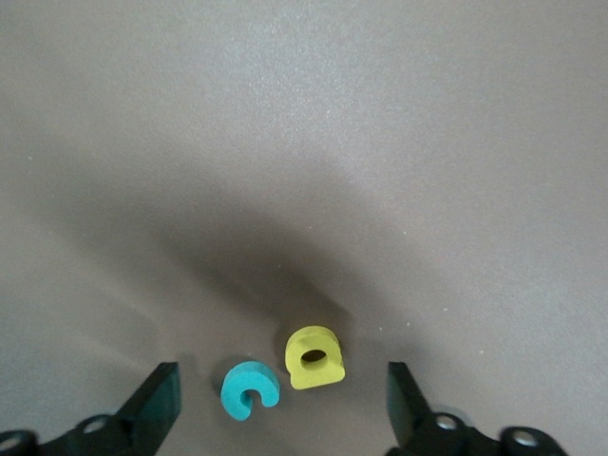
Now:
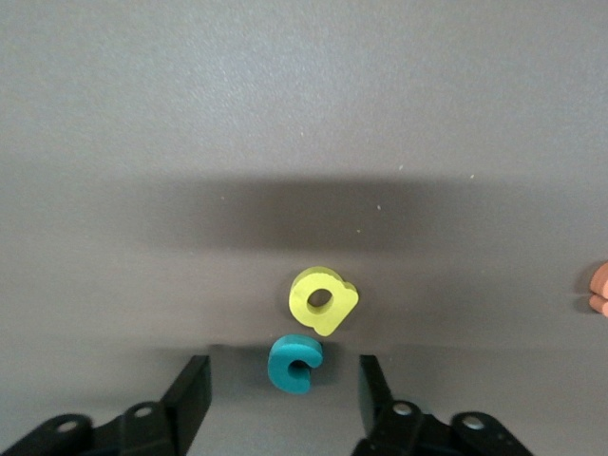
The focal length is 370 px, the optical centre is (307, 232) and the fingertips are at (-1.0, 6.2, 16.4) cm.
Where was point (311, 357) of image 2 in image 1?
[267, 392]
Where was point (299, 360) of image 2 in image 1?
[255, 390]
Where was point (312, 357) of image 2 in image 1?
[268, 392]
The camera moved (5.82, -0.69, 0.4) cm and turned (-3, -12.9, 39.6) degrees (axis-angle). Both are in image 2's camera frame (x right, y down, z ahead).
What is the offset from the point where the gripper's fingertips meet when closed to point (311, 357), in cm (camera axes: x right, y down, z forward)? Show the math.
In image 1: (267, 392)
Lens distortion: small
Without the rotation = (267, 392) rotated by (3, 12.9, -39.6) degrees = (451, 336)
Disparity in x = 451 − 311 = 140 px
Pixels from centre = 451 − 307 = 144 px
Depth = (focal length × move right − pixels from centre × move ahead) ÷ disparity = (370 × 5.82 − 144 × 0.4) ÷ 140 = (2153.4 − 57.6) ÷ 140 = 2095.8 ÷ 140 = 15.0 cm
Right of the camera = (x − centre x) × depth ÷ focal length = (311 − 307) × 15.0 ÷ 370 = 0.2 cm
Down from the camera = (y − centre y) × depth ÷ focal length = (357 − 232) × 15.0 ÷ 370 = 5.1 cm
From the fingertips = (right, down, depth) − fingertips = (0.2, 5.1, 15.0) − (-1.0, 6.2, 16.4) = (1.2, -1.1, -1.4) cm
Between the fingers? maybe
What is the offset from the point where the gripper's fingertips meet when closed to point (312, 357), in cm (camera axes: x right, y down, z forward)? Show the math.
In image 1: (268, 392)
Lens distortion: small
Without the rotation = (268, 392) rotated by (3, 12.9, -39.6) degrees = (451, 336)
Disparity in x = 451 − 312 = 139 px
Pixels from centre = 451 − 307 = 144 px
Depth = (focal length × move right − pixels from centre × move ahead) ÷ disparity = (370 × 5.82 − 144 × 0.4) ÷ 139 = (2153.4 − 57.6) ÷ 139 = 2095.8 ÷ 139 = 15.1 cm
Right of the camera = (x − centre x) × depth ÷ focal length = (312 − 307) × 15.1 ÷ 370 = 0.2 cm
Down from the camera = (y − centre y) × depth ÷ focal length = (357 − 232) × 15.1 ÷ 370 = 5.1 cm
From the fingertips = (right, down, depth) − fingertips = (0.2, 5.1, 15.1) − (-1.0, 6.2, 16.4) = (1.2, -1.1, -1.3) cm
Between the fingers? maybe
